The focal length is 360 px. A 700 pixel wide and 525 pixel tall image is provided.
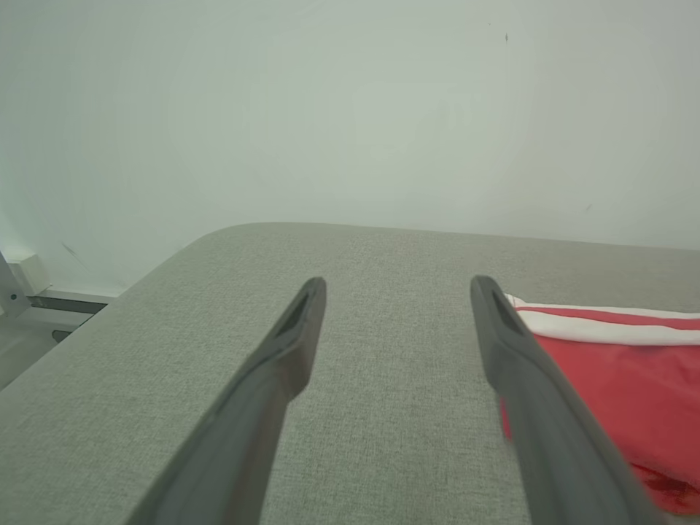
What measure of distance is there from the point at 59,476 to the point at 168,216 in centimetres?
60.5

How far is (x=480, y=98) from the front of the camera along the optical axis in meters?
0.536

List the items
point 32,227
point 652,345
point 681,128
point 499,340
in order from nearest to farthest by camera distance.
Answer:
point 499,340 → point 652,345 → point 681,128 → point 32,227

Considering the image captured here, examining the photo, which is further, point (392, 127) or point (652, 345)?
point (392, 127)

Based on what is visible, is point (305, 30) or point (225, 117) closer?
point (305, 30)

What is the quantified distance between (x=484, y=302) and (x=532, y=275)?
0.975ft

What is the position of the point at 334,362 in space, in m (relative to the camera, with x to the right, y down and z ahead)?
(-0.011, 0.074, 0.263)

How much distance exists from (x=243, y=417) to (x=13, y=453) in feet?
0.864

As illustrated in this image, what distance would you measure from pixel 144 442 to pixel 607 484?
253 mm

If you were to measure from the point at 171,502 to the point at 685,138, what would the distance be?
745mm

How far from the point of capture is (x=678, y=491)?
0.509 feet

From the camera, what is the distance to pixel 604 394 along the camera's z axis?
198 mm

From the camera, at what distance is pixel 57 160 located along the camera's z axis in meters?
0.739

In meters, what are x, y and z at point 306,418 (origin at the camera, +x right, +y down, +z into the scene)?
(-0.028, 0.100, 0.227)

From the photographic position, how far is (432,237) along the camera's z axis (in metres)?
0.443

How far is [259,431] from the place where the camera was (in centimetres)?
6.9

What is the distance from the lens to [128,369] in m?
0.280

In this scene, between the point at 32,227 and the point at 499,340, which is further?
the point at 32,227

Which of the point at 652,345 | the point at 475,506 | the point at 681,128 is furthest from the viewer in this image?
the point at 681,128

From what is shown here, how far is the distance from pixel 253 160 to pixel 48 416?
1.632 ft

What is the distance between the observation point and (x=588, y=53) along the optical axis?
0.478 m

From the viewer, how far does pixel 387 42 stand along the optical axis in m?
0.533

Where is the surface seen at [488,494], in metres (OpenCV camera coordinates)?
(0.074, 0.126, 0.177)
